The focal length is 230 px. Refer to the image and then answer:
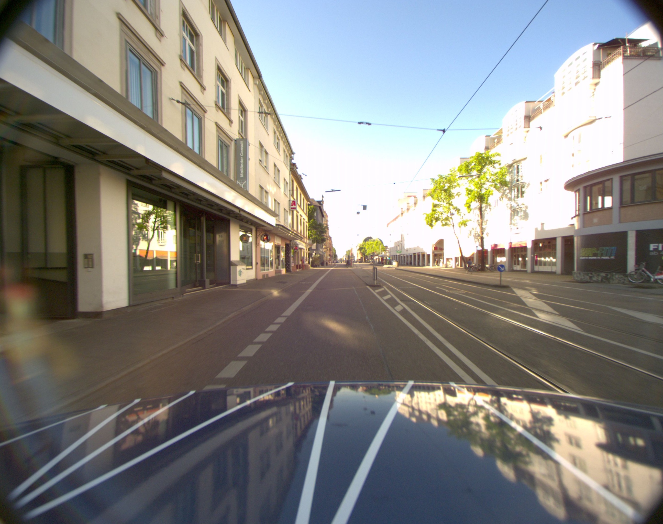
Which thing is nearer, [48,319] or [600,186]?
[48,319]

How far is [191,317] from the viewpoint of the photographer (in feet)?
21.4

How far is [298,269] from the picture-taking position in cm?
3028

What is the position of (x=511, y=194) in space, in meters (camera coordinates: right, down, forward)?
(21.11, -8.27, 27.47)

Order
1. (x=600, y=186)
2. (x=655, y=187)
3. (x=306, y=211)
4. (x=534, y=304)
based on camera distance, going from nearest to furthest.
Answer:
(x=534, y=304) → (x=600, y=186) → (x=655, y=187) → (x=306, y=211)

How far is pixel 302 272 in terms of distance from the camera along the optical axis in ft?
88.8

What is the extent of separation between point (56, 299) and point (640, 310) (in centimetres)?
1656

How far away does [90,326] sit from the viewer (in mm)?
5362

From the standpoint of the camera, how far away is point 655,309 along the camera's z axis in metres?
7.79

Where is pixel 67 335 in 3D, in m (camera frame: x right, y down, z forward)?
(-5.45, 1.46, 4.78)

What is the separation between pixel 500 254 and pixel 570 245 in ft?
41.0

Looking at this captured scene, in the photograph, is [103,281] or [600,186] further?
[600,186]

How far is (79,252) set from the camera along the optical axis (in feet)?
17.7

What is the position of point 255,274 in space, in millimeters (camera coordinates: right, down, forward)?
(-5041, 658, 15223)

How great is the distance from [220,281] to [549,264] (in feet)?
109

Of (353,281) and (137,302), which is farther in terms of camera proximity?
(353,281)

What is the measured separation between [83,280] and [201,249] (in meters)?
4.61

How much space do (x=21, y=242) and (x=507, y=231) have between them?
36.5 metres

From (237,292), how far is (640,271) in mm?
20617

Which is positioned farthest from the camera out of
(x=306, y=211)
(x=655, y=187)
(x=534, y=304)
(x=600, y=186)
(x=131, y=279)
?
(x=306, y=211)

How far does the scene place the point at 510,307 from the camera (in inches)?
316

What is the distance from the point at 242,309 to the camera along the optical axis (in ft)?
25.3

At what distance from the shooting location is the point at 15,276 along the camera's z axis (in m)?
5.34
